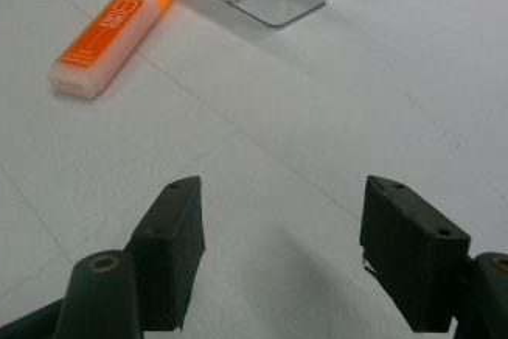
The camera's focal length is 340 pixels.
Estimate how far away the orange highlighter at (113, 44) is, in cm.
17.3
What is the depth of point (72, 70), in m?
0.166
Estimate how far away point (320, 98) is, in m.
0.183
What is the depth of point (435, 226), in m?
0.071
